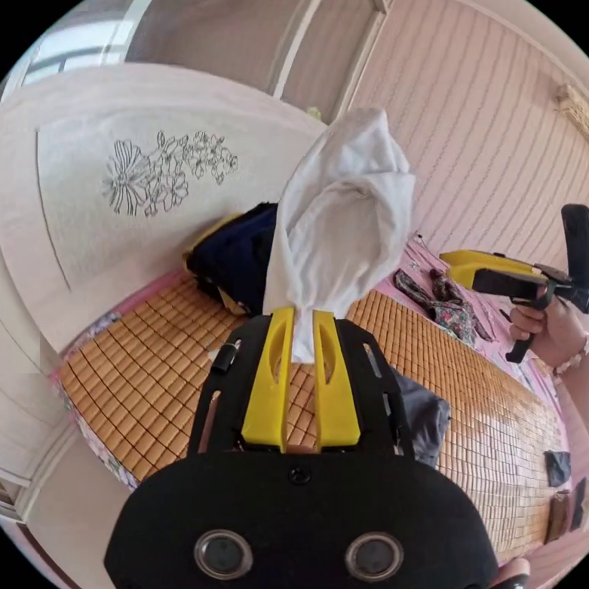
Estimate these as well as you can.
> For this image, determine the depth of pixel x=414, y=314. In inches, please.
27.3 inches
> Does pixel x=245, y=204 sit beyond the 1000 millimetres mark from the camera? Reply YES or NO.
NO
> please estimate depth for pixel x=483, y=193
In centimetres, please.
106.1 centimetres
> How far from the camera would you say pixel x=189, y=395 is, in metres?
0.318 metres
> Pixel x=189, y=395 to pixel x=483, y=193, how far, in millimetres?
1950 millimetres
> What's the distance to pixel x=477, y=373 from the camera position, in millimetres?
555 millimetres
